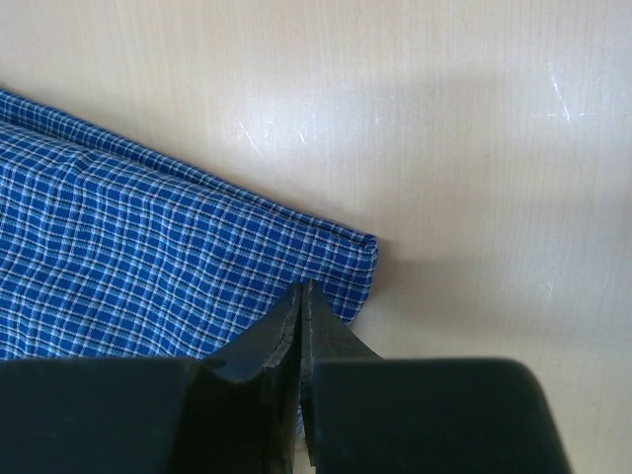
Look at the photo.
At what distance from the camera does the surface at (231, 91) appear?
15.9 cm
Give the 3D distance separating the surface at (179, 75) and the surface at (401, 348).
14.9 cm
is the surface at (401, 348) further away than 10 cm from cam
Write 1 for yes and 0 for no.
1
